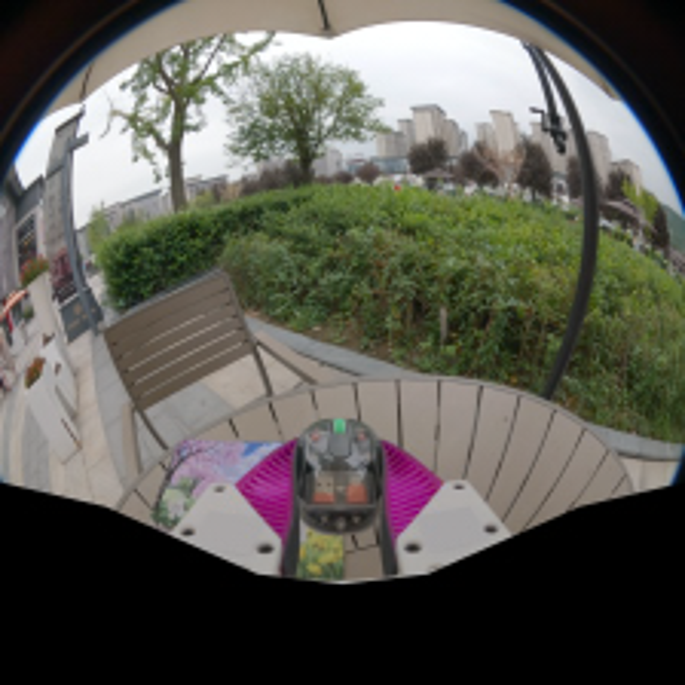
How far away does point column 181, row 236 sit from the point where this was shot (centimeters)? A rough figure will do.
Point column 181, row 236 sits about 261 cm away.
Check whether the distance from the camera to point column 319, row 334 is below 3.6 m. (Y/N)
Y
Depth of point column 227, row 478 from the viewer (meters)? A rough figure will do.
Depth: 0.31 m.
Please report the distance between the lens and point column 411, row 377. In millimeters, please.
Its depth is about 459 mm.
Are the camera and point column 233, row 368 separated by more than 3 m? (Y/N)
N
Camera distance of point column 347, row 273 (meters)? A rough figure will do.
I'd estimate 2.04 m.
